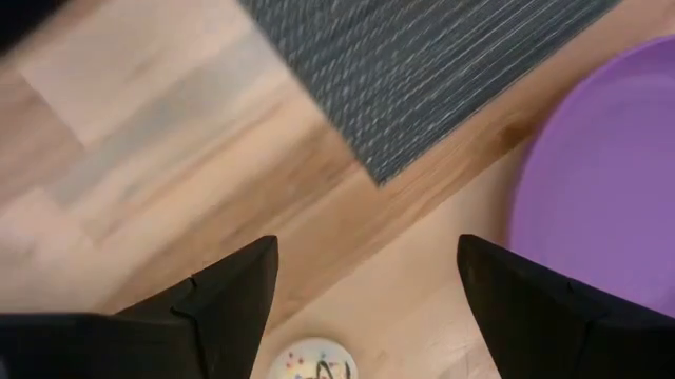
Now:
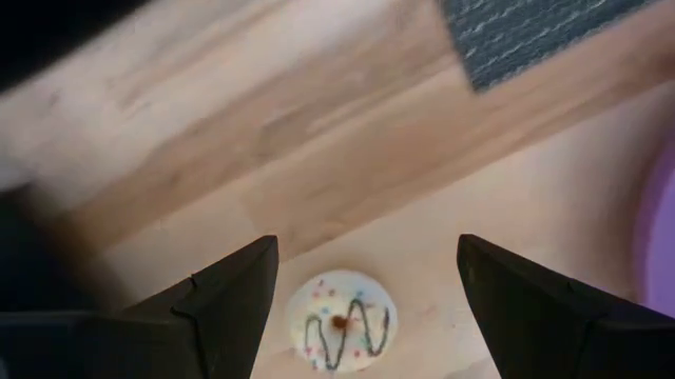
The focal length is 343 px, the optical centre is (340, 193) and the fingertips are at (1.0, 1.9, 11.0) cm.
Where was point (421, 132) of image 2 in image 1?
[346, 219]
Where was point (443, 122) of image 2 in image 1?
[360, 210]
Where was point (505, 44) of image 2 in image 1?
[391, 151]
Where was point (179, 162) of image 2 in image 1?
[160, 276]
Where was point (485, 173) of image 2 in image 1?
[398, 241]
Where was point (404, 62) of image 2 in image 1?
[323, 173]
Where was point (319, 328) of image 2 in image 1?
out of view
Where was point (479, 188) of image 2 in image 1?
[393, 257]
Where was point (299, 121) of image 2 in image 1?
[247, 231]
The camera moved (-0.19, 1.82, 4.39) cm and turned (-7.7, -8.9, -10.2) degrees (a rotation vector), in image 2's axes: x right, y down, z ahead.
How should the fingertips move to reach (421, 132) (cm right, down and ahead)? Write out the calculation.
Match in image 1: (346, 219)
Lens distortion: small
With the camera's turn undone = (346, 219) rotated by (7.7, 8.9, 10.2) degrees = (399, 178)
Parallax in y = 178 − 132 = 46 px
Pixels from centre = 178 − 193 = -15 px
Depth = (focal length × move down − pixels from centre × move ahead) / parallax = (343 × 1.82 − (-15) × 4.39) / 46 = (624.26 − (-65.85)) / 46 = 690.11 / 46 = 15.0 cm
Right of the camera = (x − centre x) × depth / focal length = (421 − 340) × 15.0 / 343 = 3.5 cm
Down from the camera = (y − centre y) × depth / focal length = (132 − 193) × 15.0 / 343 = -2.7 cm
Offset = (right, down, depth) − fingertips = (3.5, -2.7, 15.0) − (1.0, 1.9, 11.0) = (2.5, -4.6, 4.0) cm
Is that point where the fingertips would close? no
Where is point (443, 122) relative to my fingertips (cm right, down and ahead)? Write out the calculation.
Match in image 1: (360, 210)
Lens distortion: small
With the camera's turn undone = (360, 210) rotated by (7.7, 8.9, 10.2) degrees = (415, 172)
Parallax in y = 172 − 122 = 50 px
Pixels from centre = 172 − 193 = -21 px
Depth = (focal length × move down − pixels from centre × move ahead) / parallax = (343 × 1.82 − (-21) × 4.39) / 50 = (624.26 − (-92.19)) / 50 = 716.45 / 50 = 14.3 cm
Right of the camera = (x − centre x) × depth / focal length = (443 − 340) × 14.3 / 343 = 4.3 cm
Down from the camera = (y − centre y) × depth / focal length = (122 − 193) × 14.3 / 343 = -3.0 cm
Offset = (right, down, depth) − fingertips = (4.3, -3.0, 14.3) − (1.0, 1.9, 11.0) = (3.3, -4.9, 3.3) cm
Is that point where the fingertips would close? no
